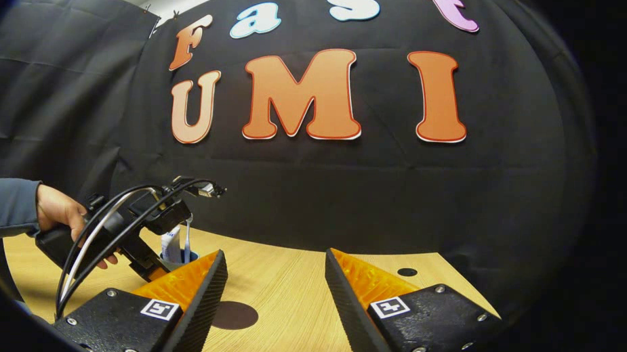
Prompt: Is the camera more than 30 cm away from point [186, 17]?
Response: Yes.

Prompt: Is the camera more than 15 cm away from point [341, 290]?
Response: No.

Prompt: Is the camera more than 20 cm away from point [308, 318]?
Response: Yes.

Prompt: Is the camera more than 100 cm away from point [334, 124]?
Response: No.

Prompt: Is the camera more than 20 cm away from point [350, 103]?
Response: Yes.

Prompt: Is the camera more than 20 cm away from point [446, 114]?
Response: Yes.

